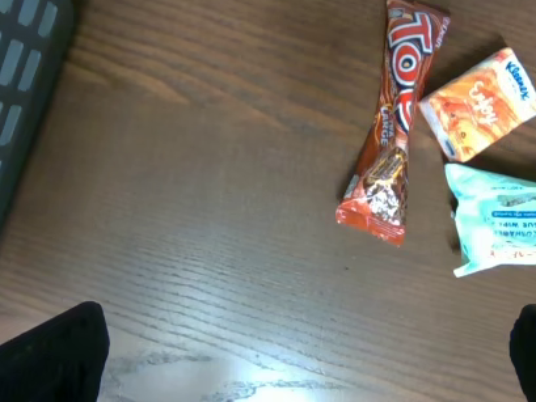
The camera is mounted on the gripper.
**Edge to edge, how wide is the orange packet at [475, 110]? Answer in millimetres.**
52 mm

